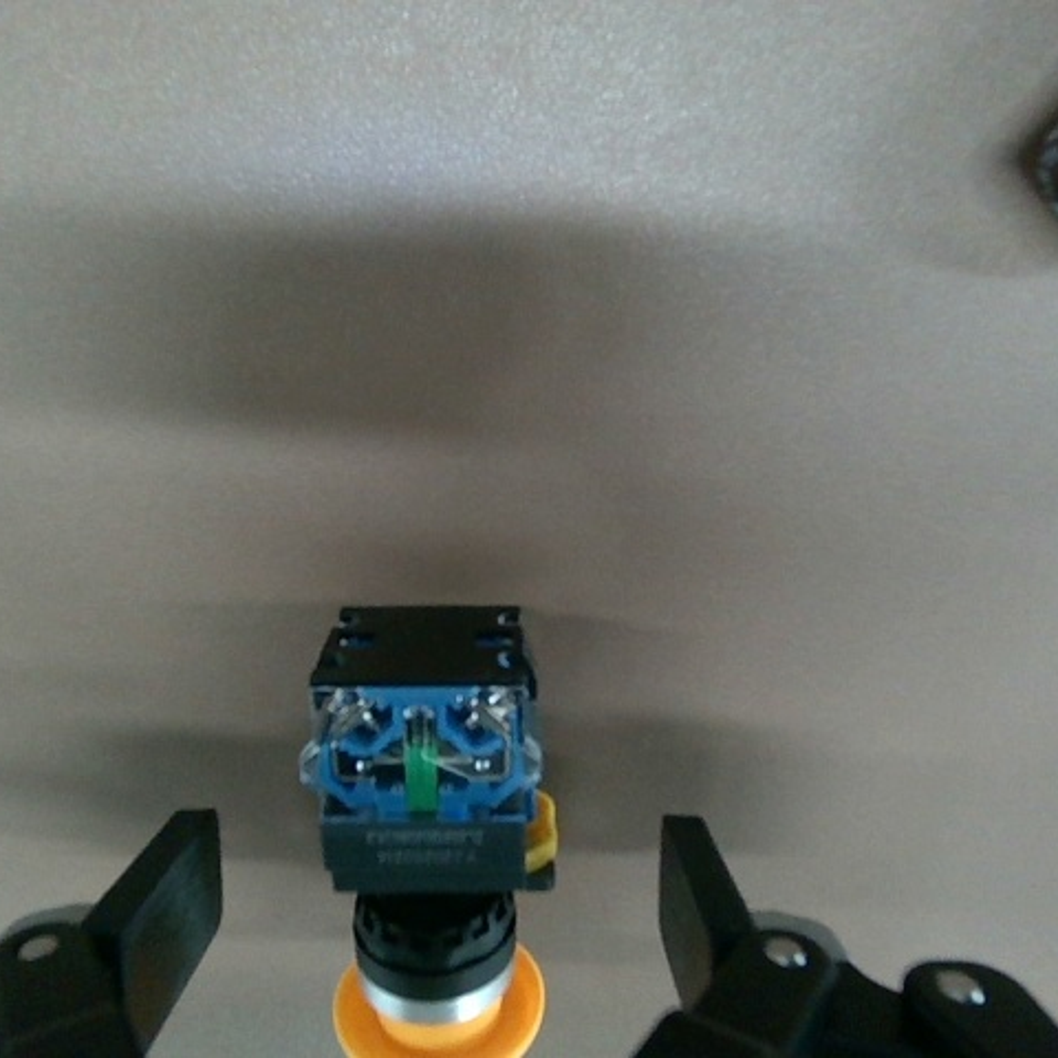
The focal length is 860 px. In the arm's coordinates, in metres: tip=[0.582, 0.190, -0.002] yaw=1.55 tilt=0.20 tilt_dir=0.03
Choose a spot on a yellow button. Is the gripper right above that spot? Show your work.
Yellow button: at (433, 814)
Spot straight below the gripper: (447, 842)
Offset right in the image ≈ 0.000 m
Offset up in the image ≈ 0.024 m
Image right, in the arm's axes = (cos(yaw), sin(yaw)) = (cos(1.55), sin(1.55)) = (0.021, 1.000)
Image up, in the arm's axes = (-sin(yaw), cos(yaw)) = (-1.000, 0.021)
Move = offset right * image right + offset up * image up = 0.000 * (0.021, 1.000) + 0.024 * (-1.000, 0.021) = (-0.024, 0.001) m
Target = tip + move = (0.582, 0.190) + (-0.024, 0.001) = (0.558, 0.191) m
Length of the move = sqrt((-0.024)^2 + 0.001^2) = 0.024 m
Lined up (within 0.02 m)? 0.024 >= 0.02, so no
